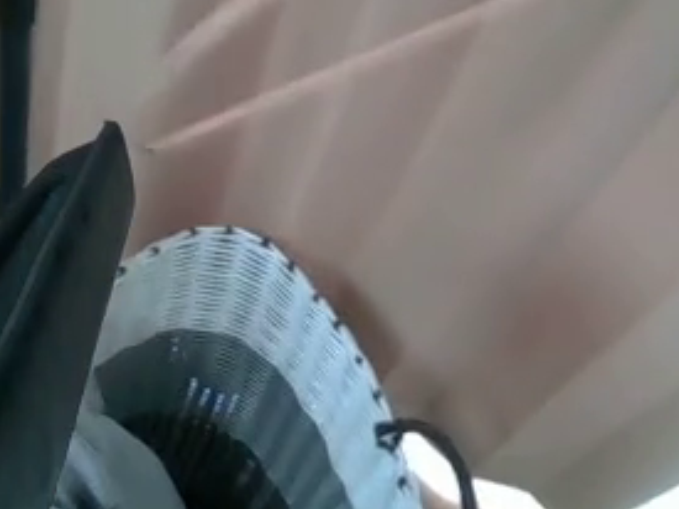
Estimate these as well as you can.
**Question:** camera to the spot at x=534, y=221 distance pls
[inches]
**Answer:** Close to 31.9 in.

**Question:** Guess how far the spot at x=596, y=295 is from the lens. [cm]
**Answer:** Estimated at 85.4 cm.

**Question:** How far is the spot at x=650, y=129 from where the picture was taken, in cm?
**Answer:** The depth is 66.7 cm.

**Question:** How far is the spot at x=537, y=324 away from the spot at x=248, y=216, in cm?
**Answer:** The distance is about 35.1 cm.

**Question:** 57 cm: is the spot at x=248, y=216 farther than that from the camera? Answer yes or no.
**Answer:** Yes.

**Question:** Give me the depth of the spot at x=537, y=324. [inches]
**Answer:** Estimated at 36.3 in.

